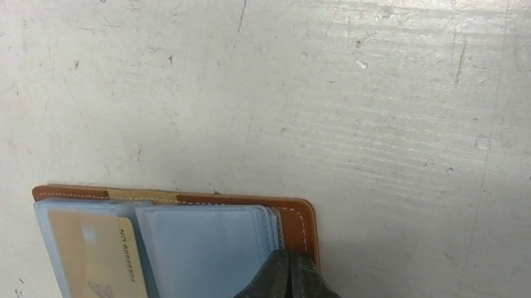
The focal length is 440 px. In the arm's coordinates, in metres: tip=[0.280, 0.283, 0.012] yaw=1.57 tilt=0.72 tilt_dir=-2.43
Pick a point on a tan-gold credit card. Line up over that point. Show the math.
Tan-gold credit card: at (95, 237)
Where the gripper would land: (297, 253)
Offset right in the image ≈ -0.095 m
Offset up in the image ≈ -0.010 m (measured parallel to the ground, though from here the point appears above the landing spot)
Image right, in the arm's axes = (cos(yaw), sin(yaw)) = (cos(1.57), sin(1.57)) = (0.001, 1.000)
Image up, in the arm's axes = (-sin(yaw), cos(yaw)) = (-1.000, 0.001)
Move = offset right × image right + offset up × image up = -0.095 × (0.001, 1.000) + (-0.010) × (-1.000, 0.001) = (0.010, -0.095) m
Goal = tip + move = (0.280, 0.283) + (0.010, -0.095) = (0.290, 0.188) m
Length of the move = √(0.010² + (-0.095)²) = 0.096 m
Already lined up (within 0.02 m)? 0.096 ≥ 0.02, so no
